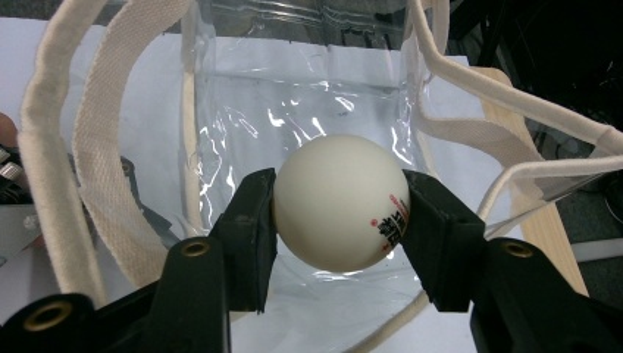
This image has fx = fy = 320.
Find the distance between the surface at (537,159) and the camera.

0.19 m

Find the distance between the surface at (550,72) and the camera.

1.27 m

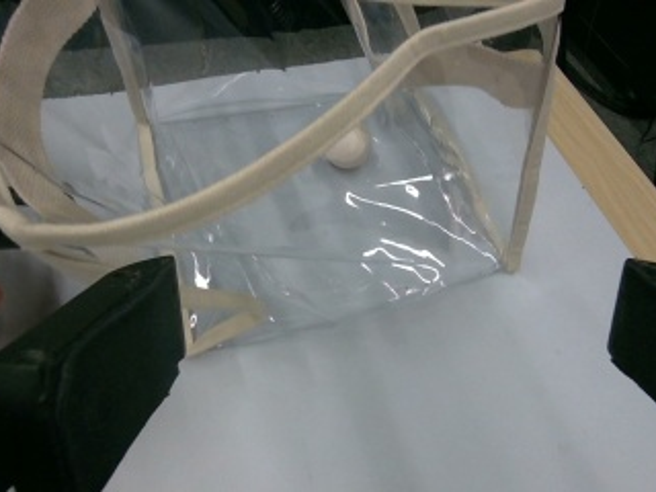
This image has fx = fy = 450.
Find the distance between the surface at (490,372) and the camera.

0.30 m

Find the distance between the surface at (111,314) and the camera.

0.07 m

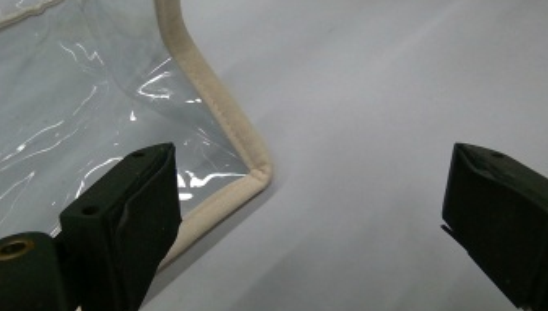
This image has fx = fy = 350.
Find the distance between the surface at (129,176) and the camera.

0.08 m

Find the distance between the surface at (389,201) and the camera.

0.14 m

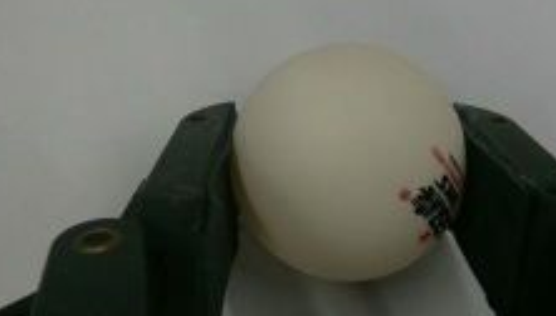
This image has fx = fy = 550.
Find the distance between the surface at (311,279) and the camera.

0.11 m

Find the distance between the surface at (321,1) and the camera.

0.13 m

